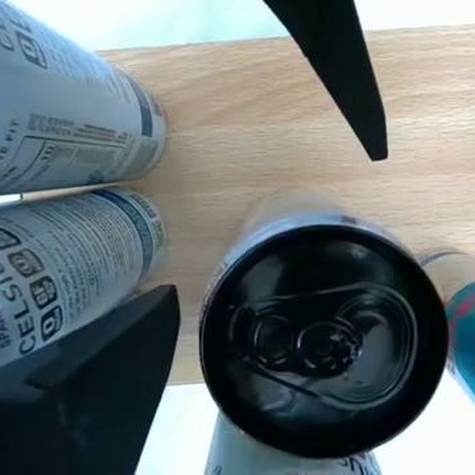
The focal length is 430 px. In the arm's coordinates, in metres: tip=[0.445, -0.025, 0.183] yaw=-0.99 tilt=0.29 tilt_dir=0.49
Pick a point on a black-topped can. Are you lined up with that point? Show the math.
Black-topped can: at (319, 329)
Where the gripper would land: (328, 311)
Gap right in the picture ≈ -0.004 m
Gap up in the picture ≈ 0.001 m
Picture right, in the arm's axes = (cos(yaw), sin(yaw)) = (cos(-0.99), sin(-0.99)) = (0.549, -0.836)
Picture up, in the arm's axes = (-sin(yaw), cos(yaw)) = (0.836, 0.549)
Move = gap right · picture right + gap up · picture up = -0.004 · (0.549, -0.836) + 0.001 · (0.836, 0.549) = (-0.001, 0.004) m
Target = tip + move = (0.445, -0.025) + (-0.001, 0.004) = (0.444, -0.021) m
Distance to move = √((-0.001)² + 0.004²) = 0.004 m
Lined up (within 0.02 m)? 0.004 < 0.02, so yes
